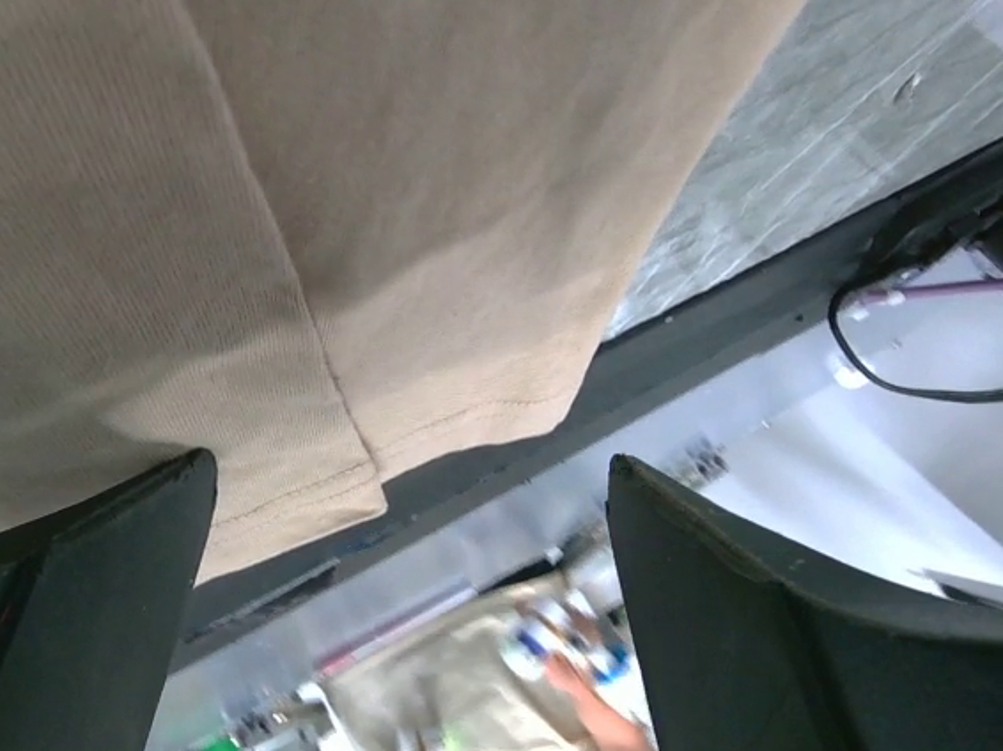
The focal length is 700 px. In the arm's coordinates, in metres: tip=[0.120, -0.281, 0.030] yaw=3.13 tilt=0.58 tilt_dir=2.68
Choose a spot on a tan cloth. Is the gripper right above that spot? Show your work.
Tan cloth: pixel (303, 215)
Going straight down, the gripper lands at: (359, 387)
Error right in the image ≈ -0.002 m
Error up in the image ≈ 0.059 m
Image right, in the arm's axes = (cos(yaw), sin(yaw)) = (cos(3.13), sin(3.13)) = (-1.000, 0.012)
Image up, in the arm's axes = (-sin(yaw), cos(yaw)) = (-0.012, -1.000)
Move = error right × image right + error up × image up = -0.002 × (-1.000, 0.012) + 0.059 × (-0.012, -1.000) = (0.001, -0.059) m
Target = tip + move = (0.120, -0.281) + (0.001, -0.059) = (0.121, -0.340) m
Distance to move = √(0.001² + (-0.059)²) = 0.059 m
Lined up (within 0.02 m)? 0.059 ≥ 0.02, so no
